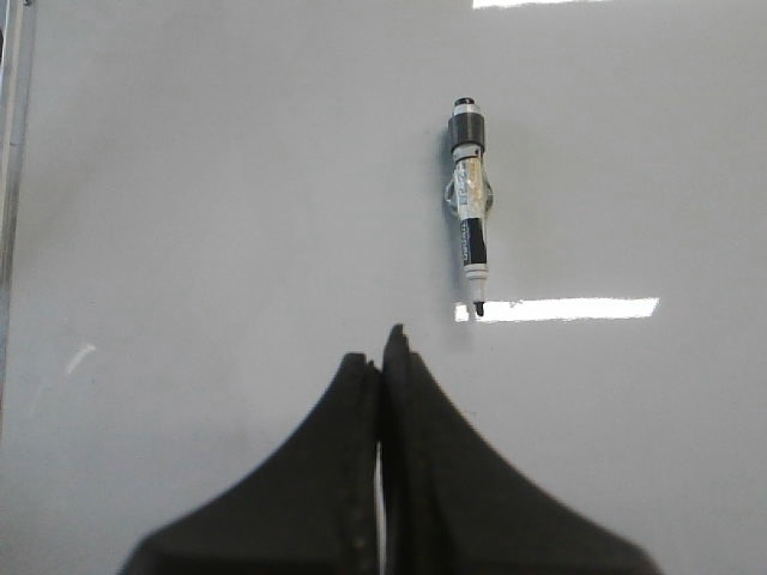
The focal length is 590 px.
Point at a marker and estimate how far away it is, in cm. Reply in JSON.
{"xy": [467, 192], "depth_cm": 35.7}
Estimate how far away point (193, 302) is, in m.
0.378
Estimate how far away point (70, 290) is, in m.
0.385
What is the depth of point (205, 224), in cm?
38.7
